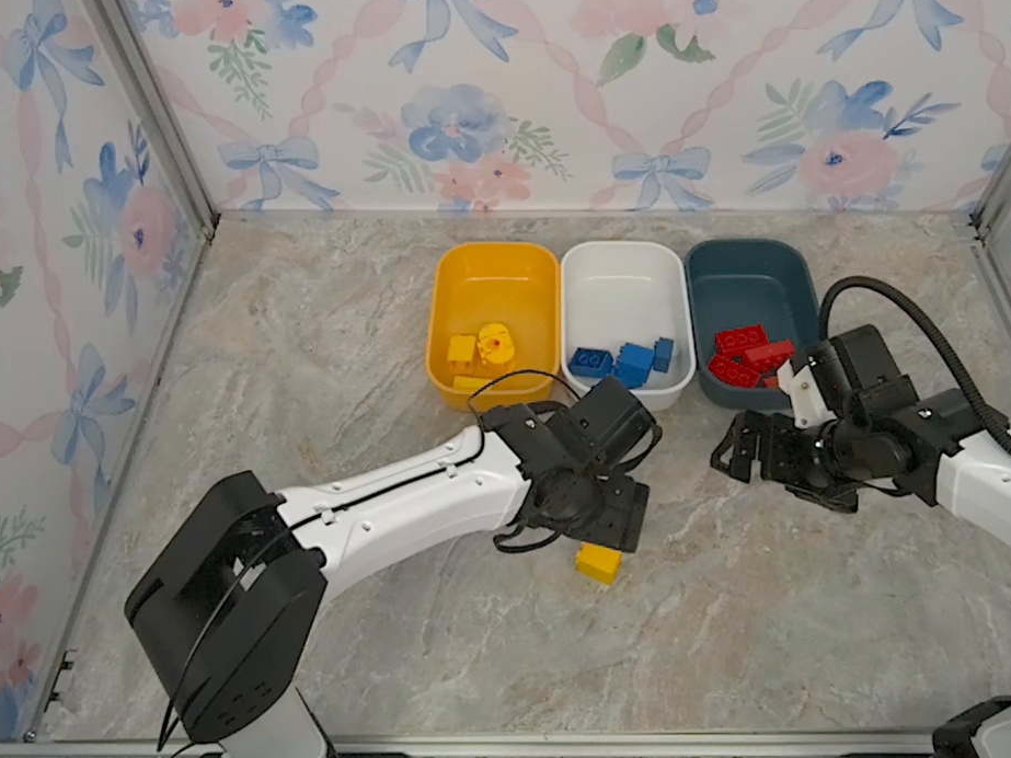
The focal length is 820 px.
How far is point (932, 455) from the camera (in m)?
0.584
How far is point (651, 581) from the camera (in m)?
0.889
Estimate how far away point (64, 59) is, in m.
0.922
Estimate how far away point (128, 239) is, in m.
1.069
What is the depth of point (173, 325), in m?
1.164
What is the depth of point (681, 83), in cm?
110.0
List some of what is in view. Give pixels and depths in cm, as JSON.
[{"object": "dark teal plastic bin", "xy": [767, 285], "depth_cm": 113.4}]
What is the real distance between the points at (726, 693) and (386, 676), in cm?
34.3
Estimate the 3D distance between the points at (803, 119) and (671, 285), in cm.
30.7
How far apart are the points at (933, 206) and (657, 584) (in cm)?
75.5
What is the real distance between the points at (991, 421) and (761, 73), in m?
0.626
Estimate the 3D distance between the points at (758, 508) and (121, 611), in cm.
70.5
